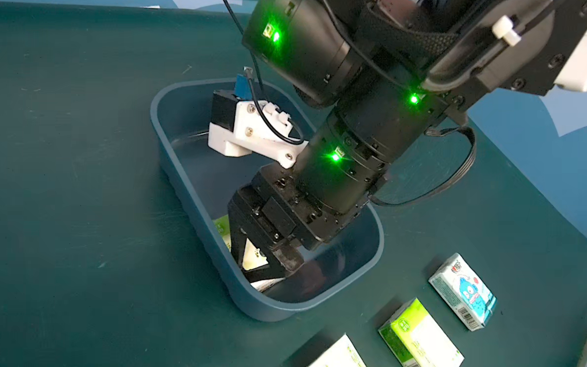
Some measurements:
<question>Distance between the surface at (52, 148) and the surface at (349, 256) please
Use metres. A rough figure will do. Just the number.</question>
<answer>0.30</answer>
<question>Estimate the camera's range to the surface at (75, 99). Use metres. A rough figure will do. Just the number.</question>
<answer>0.36</answer>
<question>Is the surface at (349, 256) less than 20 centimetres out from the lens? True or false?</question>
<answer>False</answer>
